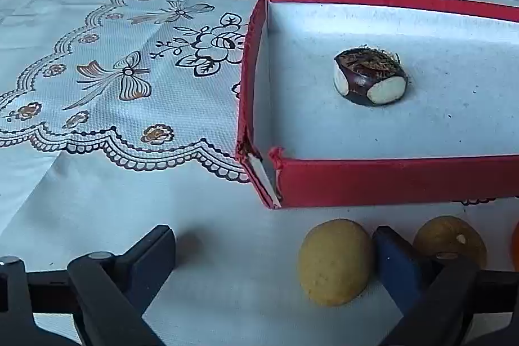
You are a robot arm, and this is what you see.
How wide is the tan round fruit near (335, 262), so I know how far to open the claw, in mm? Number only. 27
